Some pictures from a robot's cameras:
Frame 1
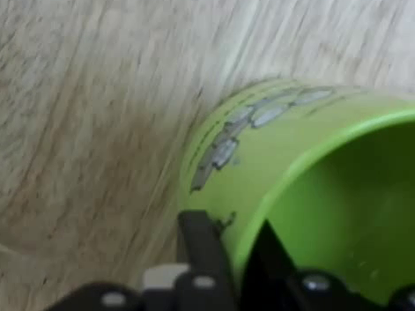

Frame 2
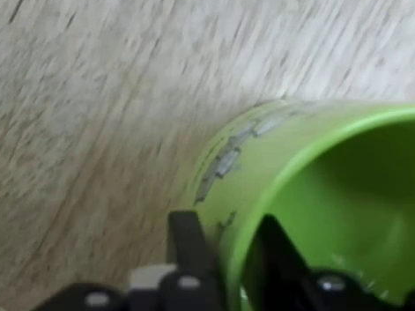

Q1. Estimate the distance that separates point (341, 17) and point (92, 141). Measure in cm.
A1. 9.7 cm

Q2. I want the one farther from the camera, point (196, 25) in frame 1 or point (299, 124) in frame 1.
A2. Point (196, 25) in frame 1

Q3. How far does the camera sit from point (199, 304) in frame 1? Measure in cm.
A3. 12.0 cm

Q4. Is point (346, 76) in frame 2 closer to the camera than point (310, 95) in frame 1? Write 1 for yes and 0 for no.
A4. 0

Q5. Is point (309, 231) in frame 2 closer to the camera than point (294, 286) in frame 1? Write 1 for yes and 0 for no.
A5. 0

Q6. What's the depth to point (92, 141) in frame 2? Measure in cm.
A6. 22.9 cm

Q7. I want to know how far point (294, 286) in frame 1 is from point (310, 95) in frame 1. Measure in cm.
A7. 7.5 cm

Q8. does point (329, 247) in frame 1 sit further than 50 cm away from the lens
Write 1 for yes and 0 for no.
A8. 0

